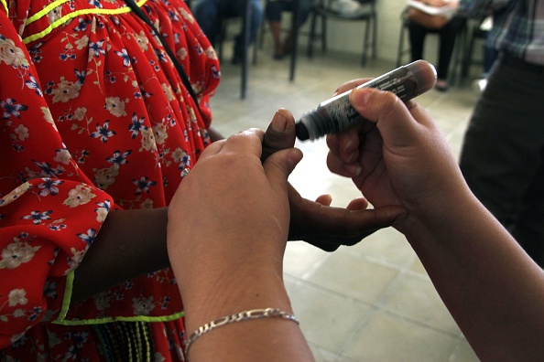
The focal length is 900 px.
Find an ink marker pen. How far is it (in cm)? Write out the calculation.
Location: (348, 115)
Edges: (297, 132), (432, 68)
Apparent span = sqrt((432 - 297)**2 + (132 - 68)**2) = 149 px
Actual span ~ 10.7 cm
Depth = focal length * actual span / apparent span = 900 * 10.7 / 149 = 64.6 cm
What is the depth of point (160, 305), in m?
0.69
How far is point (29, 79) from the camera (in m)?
0.59
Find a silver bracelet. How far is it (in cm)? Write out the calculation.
Location: (237, 319)
Edges: (187, 338), (294, 315)
Apparent span = sqrt((294 - 187)**2 + (338 - 315)**2) = 109 px
Actual span ~ 6.1 cm
Depth = focal length * actual span / apparent span = 900 * 6.1 / 109 = 50.4 cm
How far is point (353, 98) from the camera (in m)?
0.63
